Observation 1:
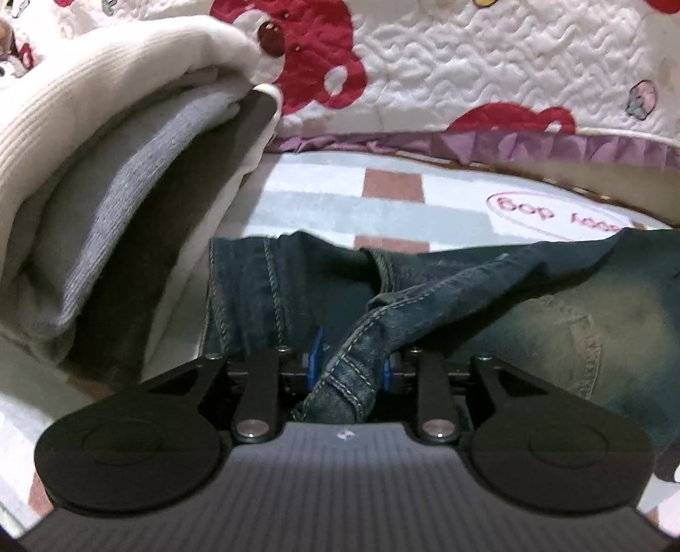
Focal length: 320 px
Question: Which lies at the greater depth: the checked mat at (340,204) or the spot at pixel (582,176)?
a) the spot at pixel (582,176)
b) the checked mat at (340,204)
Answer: a

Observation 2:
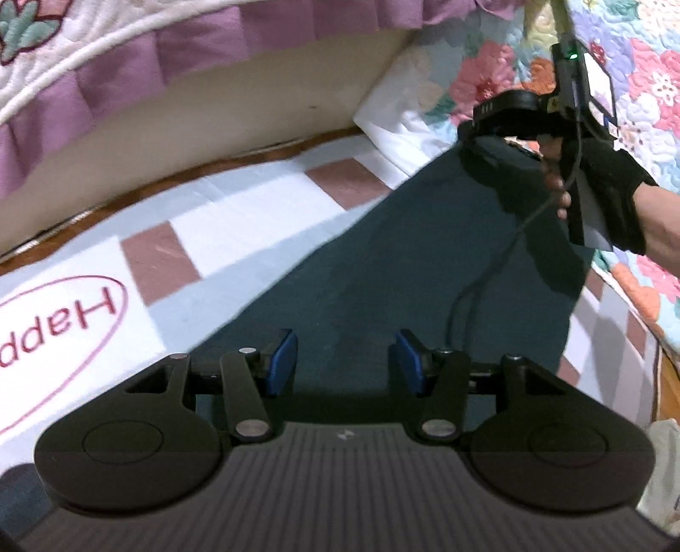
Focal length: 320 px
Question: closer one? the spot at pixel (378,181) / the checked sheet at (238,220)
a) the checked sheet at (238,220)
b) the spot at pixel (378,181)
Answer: a

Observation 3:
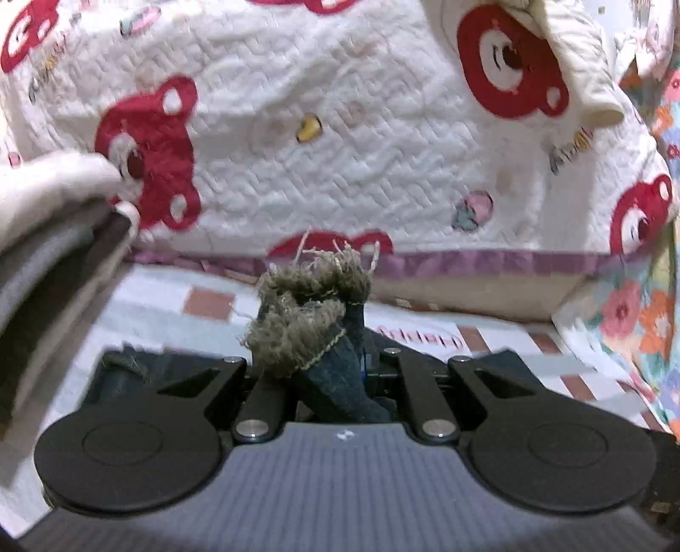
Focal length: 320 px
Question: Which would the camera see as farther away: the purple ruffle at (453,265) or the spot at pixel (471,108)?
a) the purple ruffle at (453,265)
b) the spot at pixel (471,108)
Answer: a

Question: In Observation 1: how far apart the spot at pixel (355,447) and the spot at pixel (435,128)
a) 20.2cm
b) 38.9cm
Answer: b

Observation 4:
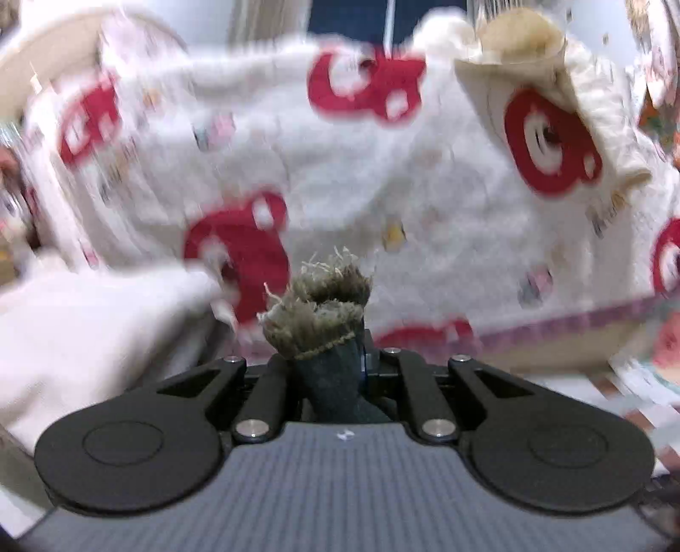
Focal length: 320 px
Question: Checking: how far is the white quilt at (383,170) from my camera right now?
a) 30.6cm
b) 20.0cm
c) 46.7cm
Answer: c

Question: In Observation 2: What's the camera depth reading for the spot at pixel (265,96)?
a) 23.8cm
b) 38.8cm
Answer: a

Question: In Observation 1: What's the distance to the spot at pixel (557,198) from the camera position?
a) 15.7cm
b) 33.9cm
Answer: b

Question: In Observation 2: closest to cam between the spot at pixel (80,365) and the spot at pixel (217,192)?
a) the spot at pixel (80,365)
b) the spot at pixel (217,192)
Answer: a

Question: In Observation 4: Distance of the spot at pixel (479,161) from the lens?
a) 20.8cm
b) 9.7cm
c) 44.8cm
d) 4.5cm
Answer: c

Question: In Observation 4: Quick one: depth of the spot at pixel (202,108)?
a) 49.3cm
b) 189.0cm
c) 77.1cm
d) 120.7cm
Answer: a

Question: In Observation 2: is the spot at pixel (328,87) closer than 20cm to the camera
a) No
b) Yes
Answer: a

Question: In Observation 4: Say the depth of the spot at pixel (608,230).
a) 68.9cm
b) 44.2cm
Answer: b

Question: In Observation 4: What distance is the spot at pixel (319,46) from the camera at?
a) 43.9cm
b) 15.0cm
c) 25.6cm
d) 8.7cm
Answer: a

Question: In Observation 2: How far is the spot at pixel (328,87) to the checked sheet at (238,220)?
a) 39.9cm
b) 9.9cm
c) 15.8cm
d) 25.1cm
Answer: c

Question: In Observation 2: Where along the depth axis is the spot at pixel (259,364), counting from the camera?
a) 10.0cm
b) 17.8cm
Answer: a

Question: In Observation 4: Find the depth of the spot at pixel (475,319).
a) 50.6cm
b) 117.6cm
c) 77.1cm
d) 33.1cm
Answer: a

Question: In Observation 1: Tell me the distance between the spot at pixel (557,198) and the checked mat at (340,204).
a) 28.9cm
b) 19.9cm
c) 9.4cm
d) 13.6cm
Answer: a

